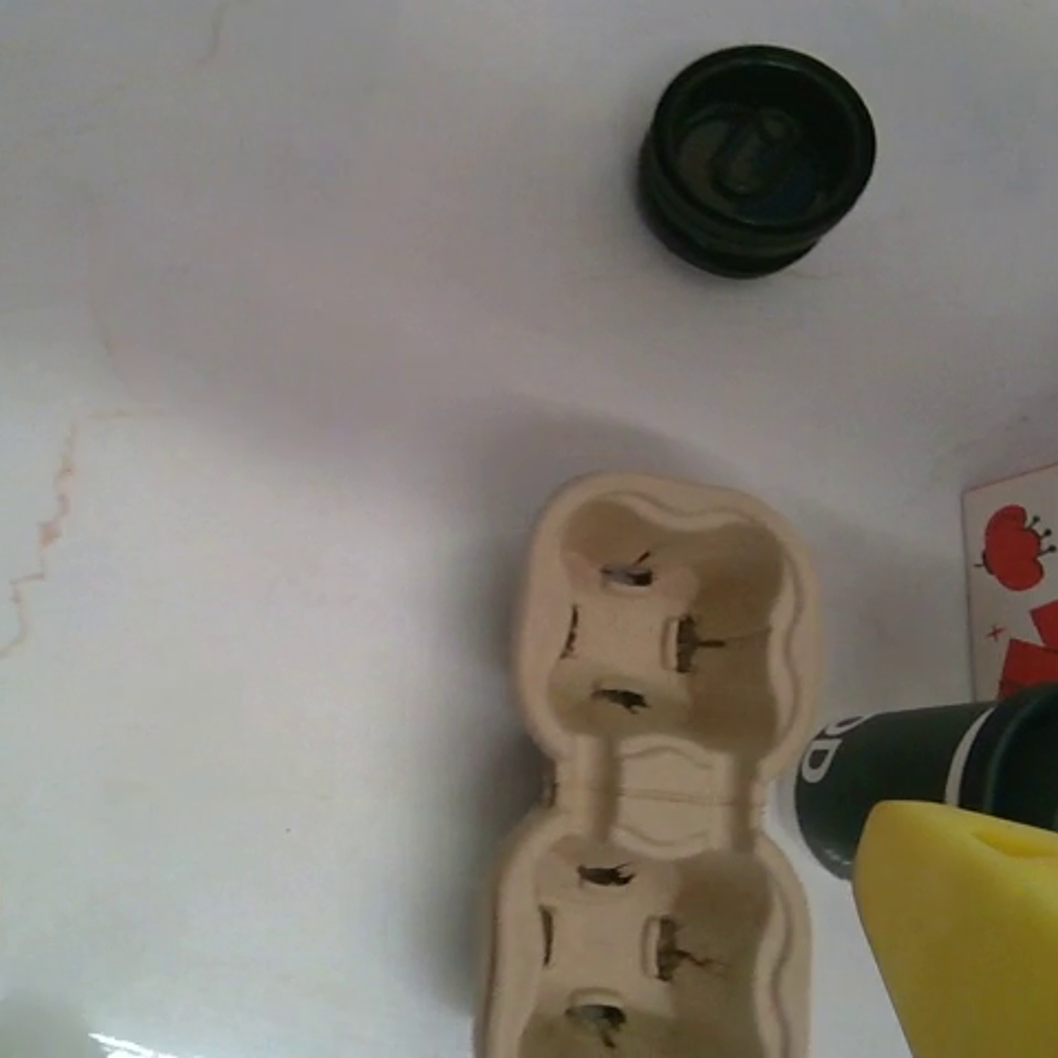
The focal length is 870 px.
the loose black lid grip opening: 3.5 in
point-to-point distance the loose black lid located at [757, 162]–the carrier located at [660, 748]: 9.9 in
the carrier depth estimate: 11.0 in
